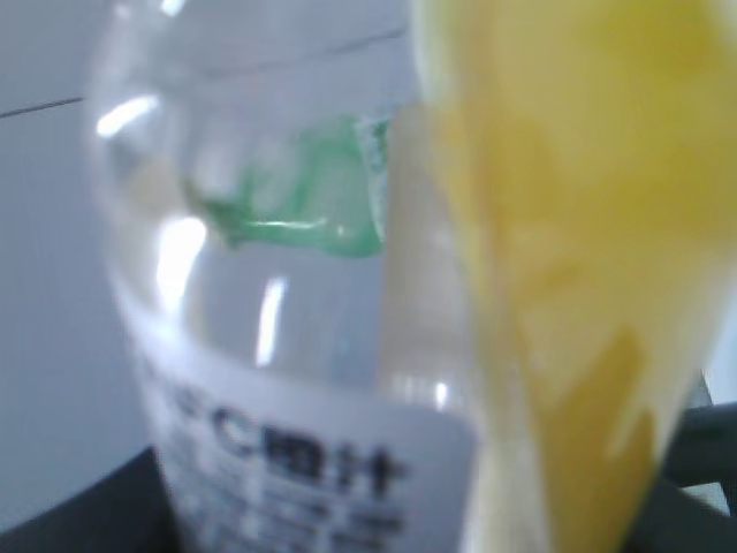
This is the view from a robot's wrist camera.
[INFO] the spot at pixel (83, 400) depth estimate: 0.299 m
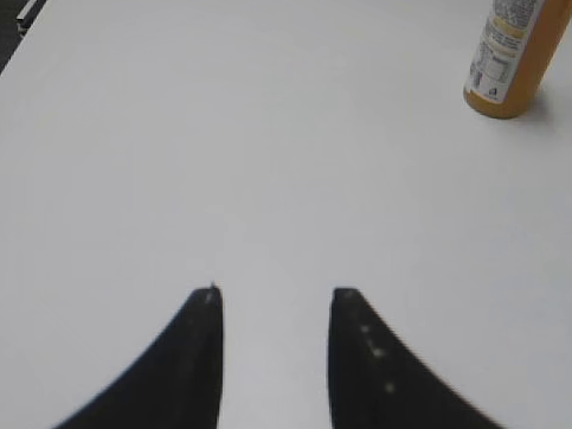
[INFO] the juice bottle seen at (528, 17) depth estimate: 0.402 m
